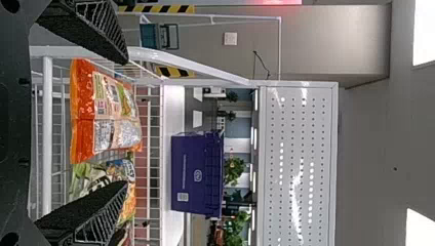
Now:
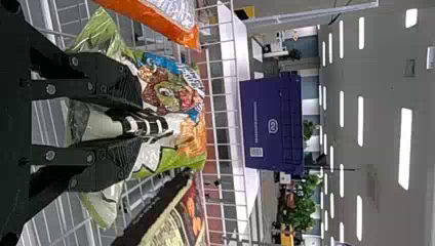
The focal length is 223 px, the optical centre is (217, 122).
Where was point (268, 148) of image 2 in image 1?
[192, 194]
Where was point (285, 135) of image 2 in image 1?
[207, 184]
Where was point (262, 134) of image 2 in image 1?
[188, 182]
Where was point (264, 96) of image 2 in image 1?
[192, 151]
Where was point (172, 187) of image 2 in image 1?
[114, 239]
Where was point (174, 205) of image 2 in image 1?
out of view
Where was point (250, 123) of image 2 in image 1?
[180, 172]
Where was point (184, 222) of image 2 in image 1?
out of view
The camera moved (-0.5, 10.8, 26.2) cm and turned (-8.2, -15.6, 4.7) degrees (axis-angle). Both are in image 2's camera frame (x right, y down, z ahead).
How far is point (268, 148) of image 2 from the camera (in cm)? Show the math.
Match in image 1: (192, 194)
Lens distortion: small
Without the rotation = (192, 194) rotated by (8.2, 15.6, -4.7) degrees = (258, 160)
Disparity in y = 160 - 148 = 12 px
Pixels from centre = 160 - 122 = 38 px
Depth = (focal length * move down - pixels from centre * move ahead) / disparity = (223 * 10.8 - 38 * 26.2) / 12 = (2408.4 - 995.6) / 12 = 1412.8 / 12 = 117.7 cm
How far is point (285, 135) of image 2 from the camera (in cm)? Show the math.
Match in image 1: (207, 184)
Lens distortion: small
Without the rotation = (207, 184) rotated by (8.2, 15.6, -4.7) degrees = (272, 150)
Disparity in y = 150 - 135 = 15 px
Pixels from centre = 150 - 122 = 28 px
Depth = (focal length * move down - pixels from centre * move ahead) / disparity = (223 * 10.8 - 28 * 26.2) / 15 = (2408.4 - 733.6) / 15 = 1674.8 / 15 = 111.7 cm
